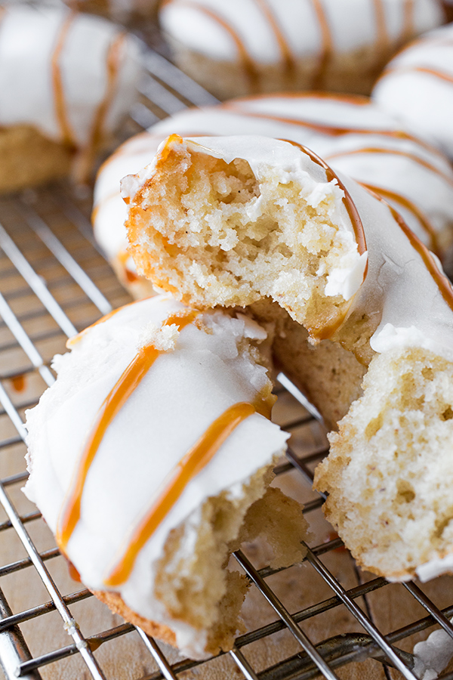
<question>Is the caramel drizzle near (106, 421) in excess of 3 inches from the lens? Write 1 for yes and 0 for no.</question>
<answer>1</answer>
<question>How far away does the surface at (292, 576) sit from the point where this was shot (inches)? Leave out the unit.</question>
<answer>7.8</answer>
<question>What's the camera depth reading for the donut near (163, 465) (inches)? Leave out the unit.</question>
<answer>6.3</answer>
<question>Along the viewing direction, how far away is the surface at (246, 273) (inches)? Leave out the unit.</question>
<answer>7.2</answer>
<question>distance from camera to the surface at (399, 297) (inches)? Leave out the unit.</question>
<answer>7.0</answer>
